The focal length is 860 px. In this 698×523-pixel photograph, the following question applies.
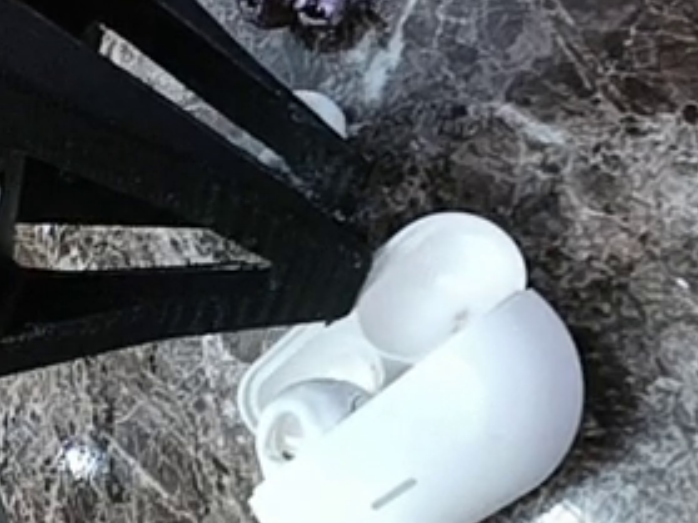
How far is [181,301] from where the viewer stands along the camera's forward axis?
0.456ft

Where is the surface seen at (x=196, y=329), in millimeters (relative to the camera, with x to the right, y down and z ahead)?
(-26, 11, 143)

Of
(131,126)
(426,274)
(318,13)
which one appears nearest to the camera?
(131,126)

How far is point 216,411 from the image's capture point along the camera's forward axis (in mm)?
199

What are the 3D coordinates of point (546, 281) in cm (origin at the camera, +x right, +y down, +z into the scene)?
(3.4, 0.3, 14.5)

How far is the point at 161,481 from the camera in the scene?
8.26 inches

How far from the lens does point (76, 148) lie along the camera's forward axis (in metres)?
0.113

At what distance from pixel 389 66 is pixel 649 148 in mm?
64

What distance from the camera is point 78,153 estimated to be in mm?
113

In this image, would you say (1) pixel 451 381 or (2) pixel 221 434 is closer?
(1) pixel 451 381

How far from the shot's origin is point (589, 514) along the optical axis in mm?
131

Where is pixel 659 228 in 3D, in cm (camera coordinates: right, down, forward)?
(5.0, -0.5, 13.2)

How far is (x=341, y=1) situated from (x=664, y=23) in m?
0.075

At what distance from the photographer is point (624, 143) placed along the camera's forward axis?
5.45 inches

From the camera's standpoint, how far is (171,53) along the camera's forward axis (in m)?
0.149

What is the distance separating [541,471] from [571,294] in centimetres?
3.1

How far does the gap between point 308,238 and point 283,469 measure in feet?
0.128

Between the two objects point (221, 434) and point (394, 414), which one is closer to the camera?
point (394, 414)

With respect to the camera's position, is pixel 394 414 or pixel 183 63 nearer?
pixel 394 414

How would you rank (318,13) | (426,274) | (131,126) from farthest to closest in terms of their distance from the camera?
1. (318,13)
2. (426,274)
3. (131,126)

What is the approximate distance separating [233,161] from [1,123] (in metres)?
0.035

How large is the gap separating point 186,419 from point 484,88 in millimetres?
108

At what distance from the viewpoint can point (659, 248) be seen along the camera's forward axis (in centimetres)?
13.1
